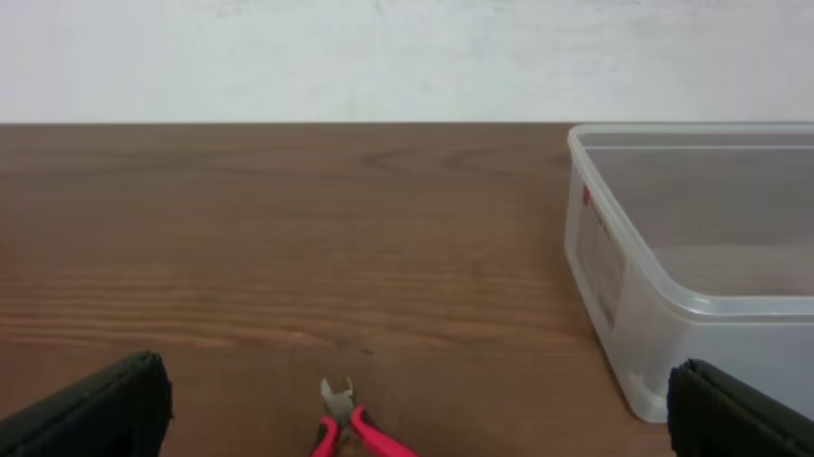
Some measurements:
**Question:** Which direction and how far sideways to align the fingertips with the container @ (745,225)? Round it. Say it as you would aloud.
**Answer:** right by twenty-six centimetres

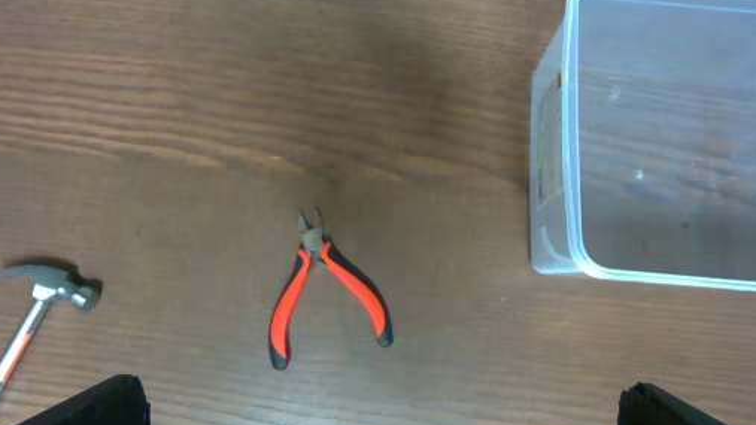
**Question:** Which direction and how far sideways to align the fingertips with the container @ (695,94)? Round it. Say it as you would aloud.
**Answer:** right by twenty-five centimetres

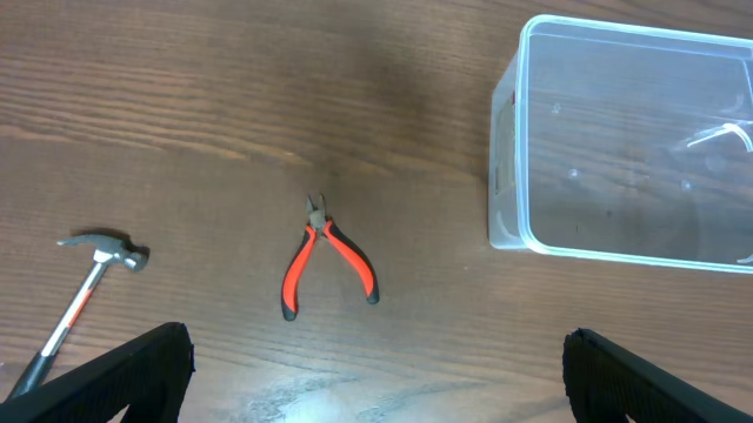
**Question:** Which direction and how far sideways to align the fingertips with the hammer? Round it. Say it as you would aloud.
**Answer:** left by twenty-two centimetres

